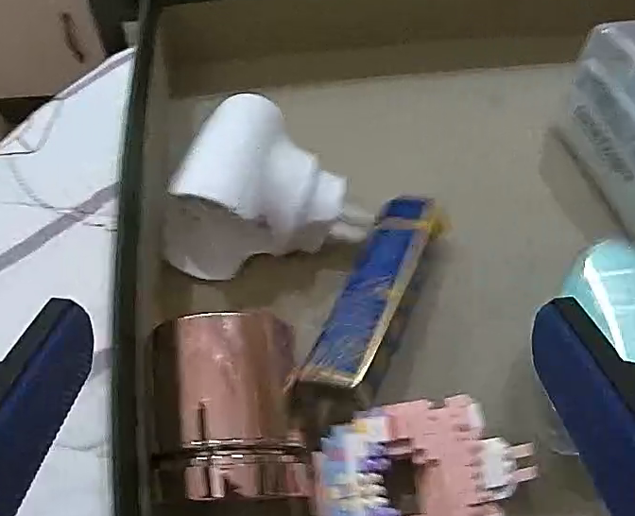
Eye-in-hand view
Any idea how far the surface at 455,259 is from the surface at 25,225? A rough figure will do. Spell it out. One hundred seventy-seven millimetres
Estimate, in the real 3D scene, the distance from the surface at 559,481 to the pink block model seen at 417,484. A rough figure will do. Spell it out. Fifty-six millimetres
The surface at 25,225 or the rose-gold metal cup seen at 223,394: which one is nearer the camera? The rose-gold metal cup seen at 223,394
Which one's nearer, the surface at 421,154 or the white hair dryer seen at 242,181? The white hair dryer seen at 242,181
the depth at the shallow dark-rimmed tray seen at 130,276? A rough figure will do. Spell it out. One hundred sixty-six millimetres
